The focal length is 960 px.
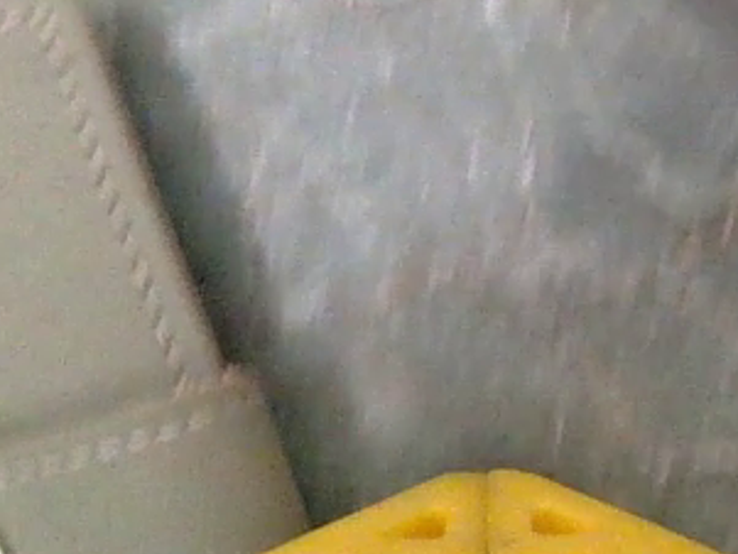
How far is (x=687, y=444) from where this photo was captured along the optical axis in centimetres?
9.1

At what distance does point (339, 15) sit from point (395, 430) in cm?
4.3

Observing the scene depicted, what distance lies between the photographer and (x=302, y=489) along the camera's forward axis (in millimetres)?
104

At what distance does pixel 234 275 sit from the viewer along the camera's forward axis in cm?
10.4

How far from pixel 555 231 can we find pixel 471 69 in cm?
1.8

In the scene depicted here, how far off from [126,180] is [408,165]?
0.028 meters

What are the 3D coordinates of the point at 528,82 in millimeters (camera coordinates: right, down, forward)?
(16, -19, 92)

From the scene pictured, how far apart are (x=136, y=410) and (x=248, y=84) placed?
3.4 centimetres

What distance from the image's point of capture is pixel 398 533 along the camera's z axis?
0.083 m

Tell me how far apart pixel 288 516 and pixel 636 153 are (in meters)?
0.049

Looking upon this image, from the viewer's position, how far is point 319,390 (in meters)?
0.102

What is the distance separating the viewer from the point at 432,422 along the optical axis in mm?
99

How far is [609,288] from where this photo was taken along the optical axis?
0.301ft

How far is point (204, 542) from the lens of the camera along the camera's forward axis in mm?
95

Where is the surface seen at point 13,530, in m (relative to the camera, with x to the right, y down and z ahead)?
(-0.033, 0.024, 0.099)

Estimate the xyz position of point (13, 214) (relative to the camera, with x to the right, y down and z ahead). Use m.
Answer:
(-0.036, -0.007, 0.102)

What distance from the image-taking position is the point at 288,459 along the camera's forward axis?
0.342ft
